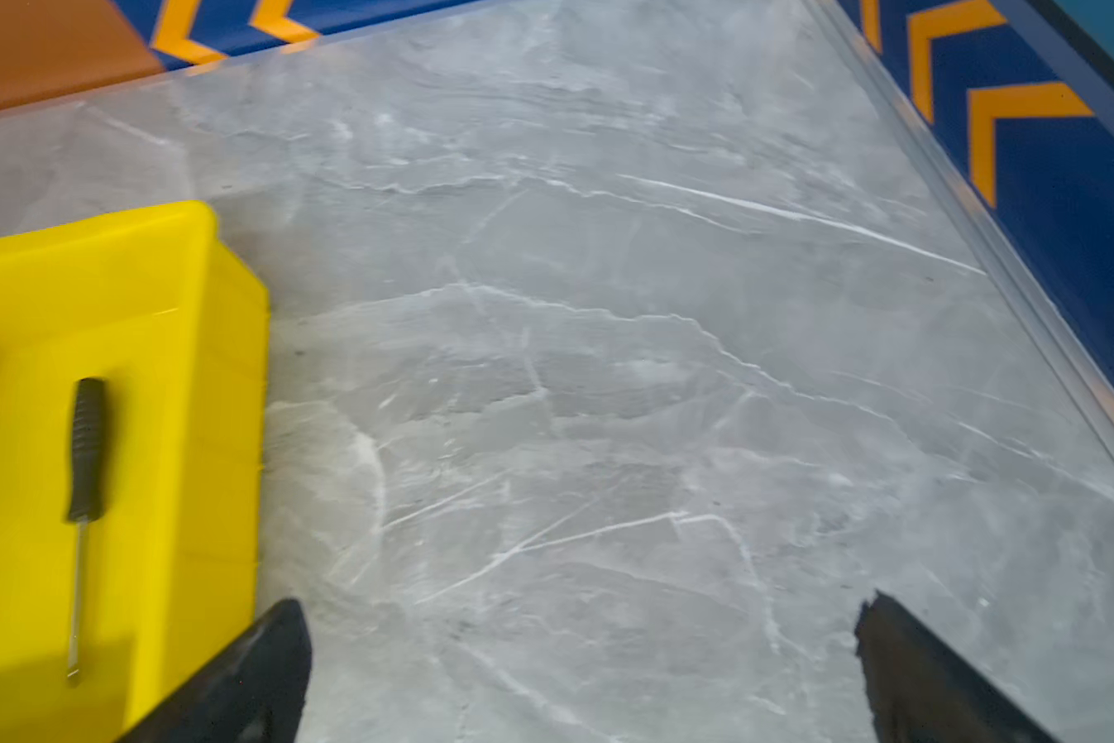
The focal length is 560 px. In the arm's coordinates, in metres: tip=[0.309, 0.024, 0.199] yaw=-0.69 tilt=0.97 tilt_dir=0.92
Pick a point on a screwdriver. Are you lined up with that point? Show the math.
Screwdriver: pixel (86, 505)
Where the gripper would land if lowered straight down: (618, 646)
Offset right in the image ≈ -0.272 m
Offset up in the image ≈ 0.057 m
Image right, in the arm's axes = (cos(yaw), sin(yaw)) = (cos(-0.69), sin(-0.69)) = (0.771, -0.637)
Image up, in the arm's axes = (-sin(yaw), cos(yaw)) = (0.637, 0.771)
Move = offset right × image right + offset up × image up = -0.272 × (0.771, -0.637) + 0.057 × (0.637, 0.771) = (-0.173, 0.217) m
Goal = tip + move = (0.309, 0.024) + (-0.173, 0.217) = (0.136, 0.241) m
Distance to move = √((-0.173)² + 0.217²) = 0.278 m
Lined up (within 0.02 m)? 0.278 ≥ 0.02, so no
